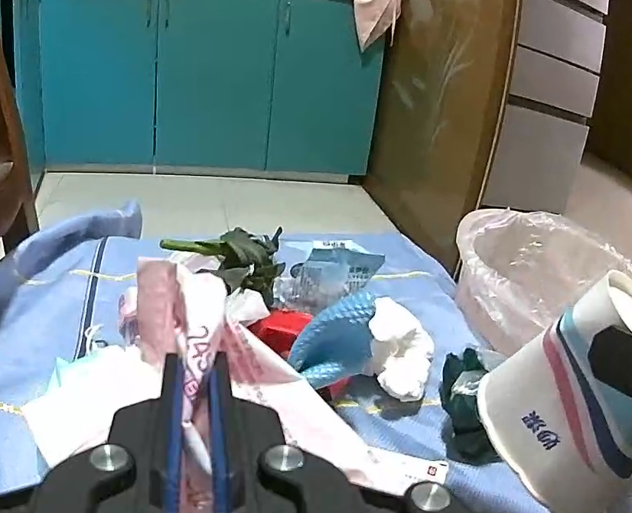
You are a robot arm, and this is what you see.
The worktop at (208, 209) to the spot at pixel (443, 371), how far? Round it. I don't see any worktop in this image.
From this vantage point, how far off is the blue cloth at (59, 310)? A rough figure will do. It's about 325 mm away.
I'm trying to tell which is farther from the camera, the spot at pixel (174, 97) or the spot at pixel (285, 160). The spot at pixel (285, 160) is the more distant one.
I need to know: is the paper cup at (564, 424) over 95 mm from the camera? Reply YES or NO. YES
Find a lined basket and give the pixel. (518, 256)
